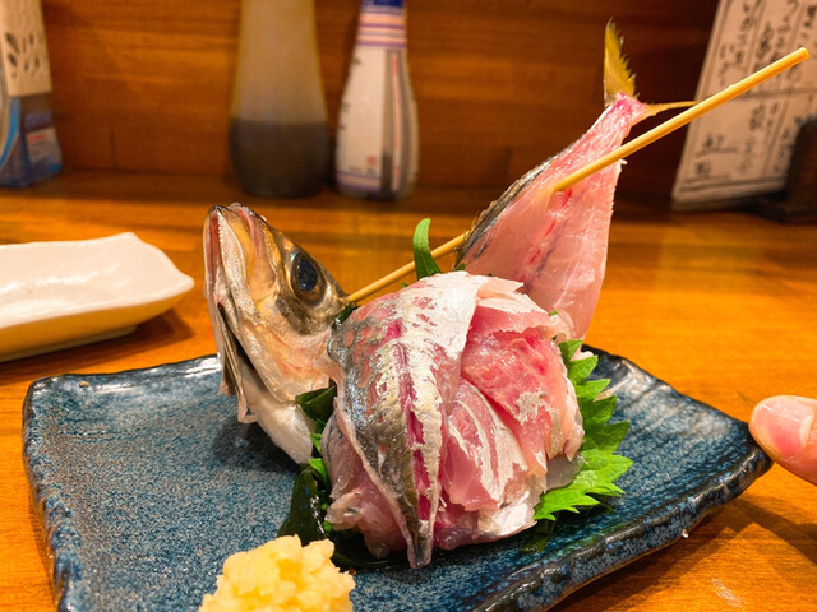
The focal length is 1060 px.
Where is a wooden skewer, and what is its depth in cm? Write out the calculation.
Position in the image: (617, 154)
Opposite edges: (352, 300), (804, 51)
Span in the image = sqrt((804 - 352)^2 + (300 - 51)^2) = 516 px
Actual span ≈ 13.9 cm
Distance from the camera = focal length * actual span / span in the image = 1060 * 13.9 / 516 = 28.6 cm
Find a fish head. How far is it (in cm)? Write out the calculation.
Position in the image: (266, 309)
Opposite edges: (243, 207), (273, 436)
Span in the image = sqrt((273 - 243)^2 + (436 - 207)^2) = 231 px
Actual span ≈ 6.4 cm
Distance from the camera = focal length * actual span / span in the image = 1060 * 6.4 / 231 = 29.4 cm
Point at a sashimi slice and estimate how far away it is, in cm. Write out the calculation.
Position in the image: (404, 393)
Opposite edges: (411, 286), (411, 564)
Span in the image = 564 - 286 = 278 px
Actual span ≈ 6.8 cm
Distance from the camera = focal length * actual span / span in the image = 1060 * 6.8 / 278 = 25.9 cm
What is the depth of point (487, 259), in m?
0.31
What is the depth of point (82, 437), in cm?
29.9
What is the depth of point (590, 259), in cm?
31.4
